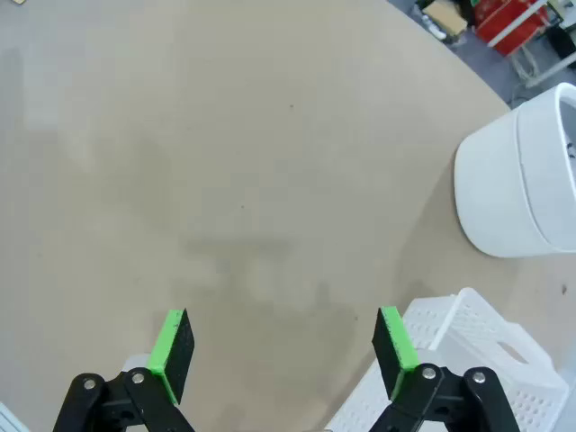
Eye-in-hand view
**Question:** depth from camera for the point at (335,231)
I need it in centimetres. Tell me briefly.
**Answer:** Depth: 26.0 centimetres.

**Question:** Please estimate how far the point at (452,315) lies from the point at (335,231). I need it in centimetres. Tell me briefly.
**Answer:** Straight line: 11.2 centimetres.

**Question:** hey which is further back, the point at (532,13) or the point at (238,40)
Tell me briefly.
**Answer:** The point at (532,13), I'd say.

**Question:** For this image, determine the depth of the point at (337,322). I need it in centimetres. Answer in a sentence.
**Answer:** That's 25.1 centimetres.

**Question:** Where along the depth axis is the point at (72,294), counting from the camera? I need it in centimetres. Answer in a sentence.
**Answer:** The depth is 21.5 centimetres.

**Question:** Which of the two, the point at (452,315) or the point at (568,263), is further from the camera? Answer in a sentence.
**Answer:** It would be the point at (568,263).

